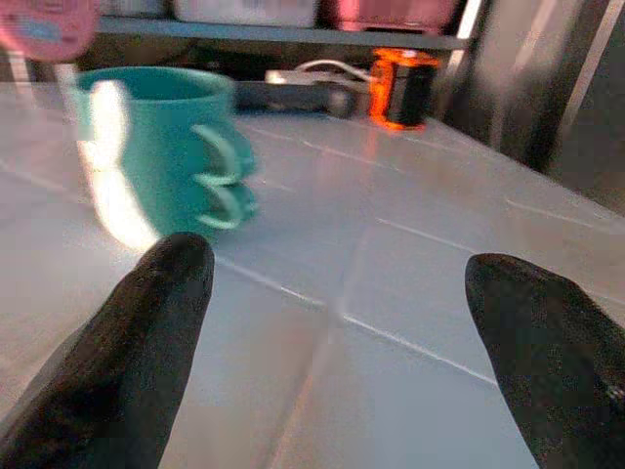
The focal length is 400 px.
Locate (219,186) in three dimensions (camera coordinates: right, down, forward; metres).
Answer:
(-0.050, -0.025, 0.209)

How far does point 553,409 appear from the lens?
68 mm

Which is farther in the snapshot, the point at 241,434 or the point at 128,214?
the point at 128,214

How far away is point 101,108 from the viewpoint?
0.187m

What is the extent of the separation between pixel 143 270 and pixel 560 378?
7.8cm

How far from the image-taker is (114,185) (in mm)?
212

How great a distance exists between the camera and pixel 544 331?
2.85 inches

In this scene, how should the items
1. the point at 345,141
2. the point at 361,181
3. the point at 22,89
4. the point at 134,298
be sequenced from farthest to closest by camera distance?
the point at 22,89
the point at 345,141
the point at 361,181
the point at 134,298

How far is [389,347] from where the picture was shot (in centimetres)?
19.6

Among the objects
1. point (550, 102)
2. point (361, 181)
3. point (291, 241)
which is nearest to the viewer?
point (291, 241)

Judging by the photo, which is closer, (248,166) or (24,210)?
(248,166)

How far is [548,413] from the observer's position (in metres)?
0.069

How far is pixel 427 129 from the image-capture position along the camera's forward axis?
535mm

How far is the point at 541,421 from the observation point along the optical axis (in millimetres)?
70

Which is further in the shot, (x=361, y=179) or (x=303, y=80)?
(x=303, y=80)

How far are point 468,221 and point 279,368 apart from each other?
20.8 centimetres

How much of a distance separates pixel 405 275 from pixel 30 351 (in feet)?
0.652

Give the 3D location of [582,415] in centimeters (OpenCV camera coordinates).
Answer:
(4.2, 2.9, 6.2)

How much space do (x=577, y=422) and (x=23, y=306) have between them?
9.18 inches

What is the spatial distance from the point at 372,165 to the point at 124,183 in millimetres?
252

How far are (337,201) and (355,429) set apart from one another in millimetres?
194

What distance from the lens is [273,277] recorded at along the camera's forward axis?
233 mm

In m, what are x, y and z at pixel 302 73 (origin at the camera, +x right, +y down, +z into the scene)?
(-0.019, -0.249, 0.617)
